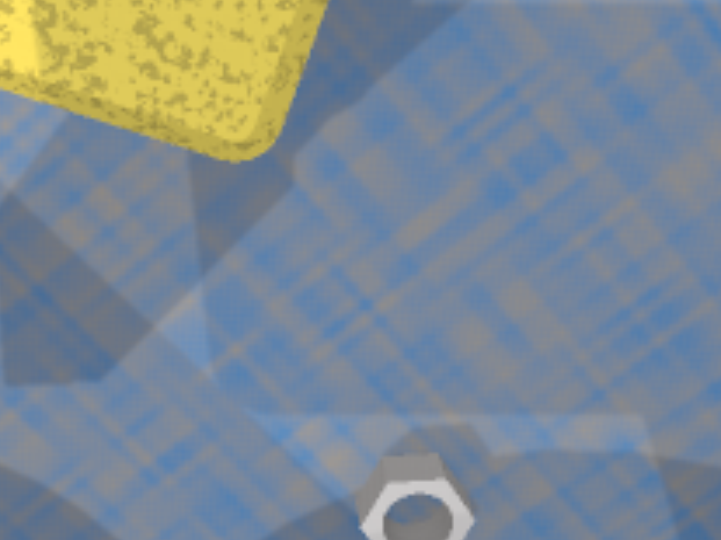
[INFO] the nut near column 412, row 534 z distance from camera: 5 inches.
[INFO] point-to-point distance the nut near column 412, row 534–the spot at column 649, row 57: 2 inches.
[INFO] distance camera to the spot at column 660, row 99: 5 inches.
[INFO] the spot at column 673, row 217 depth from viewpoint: 5 inches.
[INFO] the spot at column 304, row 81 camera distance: 4 inches.
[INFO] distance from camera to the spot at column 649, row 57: 4 inches.
